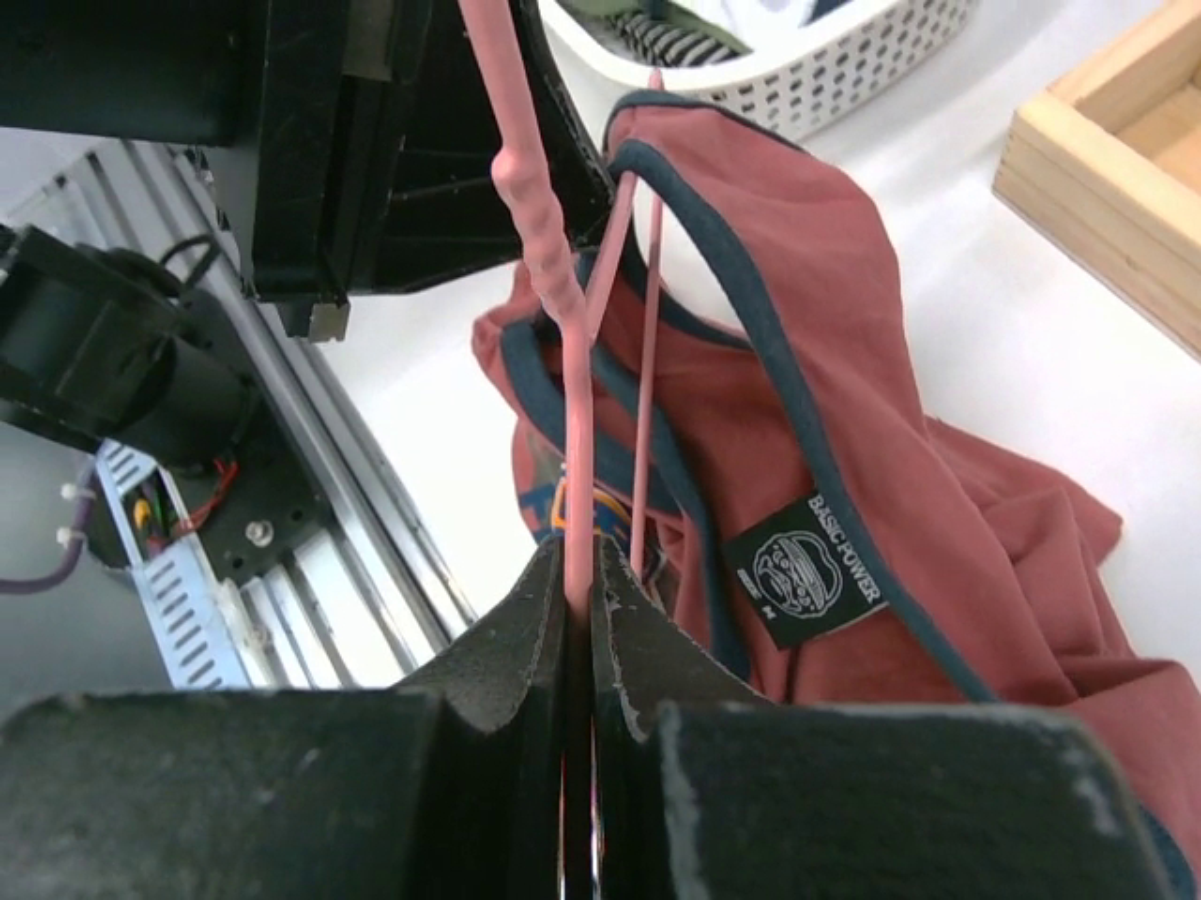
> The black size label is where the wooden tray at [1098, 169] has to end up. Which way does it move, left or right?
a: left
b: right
a
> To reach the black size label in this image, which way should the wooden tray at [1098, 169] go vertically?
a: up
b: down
b
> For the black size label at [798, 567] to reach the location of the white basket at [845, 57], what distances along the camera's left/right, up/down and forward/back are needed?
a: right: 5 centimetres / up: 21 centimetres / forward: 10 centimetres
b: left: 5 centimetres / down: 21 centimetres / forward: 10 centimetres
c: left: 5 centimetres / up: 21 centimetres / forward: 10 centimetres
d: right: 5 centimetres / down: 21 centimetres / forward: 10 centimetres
a
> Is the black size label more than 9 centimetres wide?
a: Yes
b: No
b
